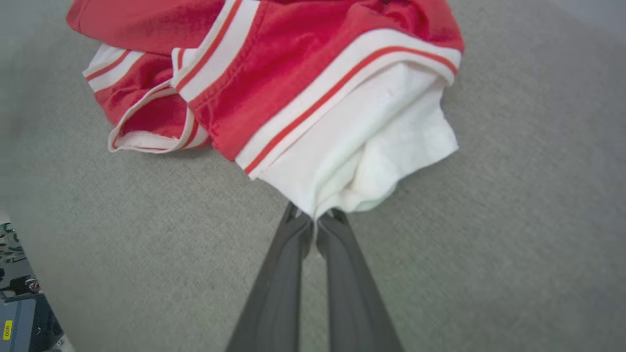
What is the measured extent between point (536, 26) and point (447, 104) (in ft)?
0.376

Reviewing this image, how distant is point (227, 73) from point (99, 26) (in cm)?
13.1

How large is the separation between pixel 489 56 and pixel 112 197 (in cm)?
30.5

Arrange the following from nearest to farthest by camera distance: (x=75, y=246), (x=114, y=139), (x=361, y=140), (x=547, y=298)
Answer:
1. (x=361, y=140)
2. (x=547, y=298)
3. (x=114, y=139)
4. (x=75, y=246)

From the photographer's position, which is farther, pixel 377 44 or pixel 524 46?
pixel 524 46

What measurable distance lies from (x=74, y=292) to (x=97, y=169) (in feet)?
0.317

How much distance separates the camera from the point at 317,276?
14.4 centimetres

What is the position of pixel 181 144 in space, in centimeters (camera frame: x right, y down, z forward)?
(-8.6, -1.9, 15.5)

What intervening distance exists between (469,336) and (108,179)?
269 mm

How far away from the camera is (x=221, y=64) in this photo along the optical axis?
0.139 m

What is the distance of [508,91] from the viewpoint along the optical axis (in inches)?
6.37

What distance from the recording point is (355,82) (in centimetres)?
10.8

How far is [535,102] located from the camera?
158mm

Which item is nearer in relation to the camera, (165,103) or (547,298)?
(547,298)

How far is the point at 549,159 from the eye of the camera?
14.7 cm

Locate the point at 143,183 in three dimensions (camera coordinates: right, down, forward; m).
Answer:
(-0.127, 0.007, 0.177)

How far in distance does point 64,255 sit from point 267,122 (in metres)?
0.207

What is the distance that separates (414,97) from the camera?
110mm

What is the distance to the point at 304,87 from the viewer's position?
0.117 meters

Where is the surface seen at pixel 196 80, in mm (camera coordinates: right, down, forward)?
(-70, -56, 143)

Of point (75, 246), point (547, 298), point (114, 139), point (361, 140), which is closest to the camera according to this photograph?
point (361, 140)

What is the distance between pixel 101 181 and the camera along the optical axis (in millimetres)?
185
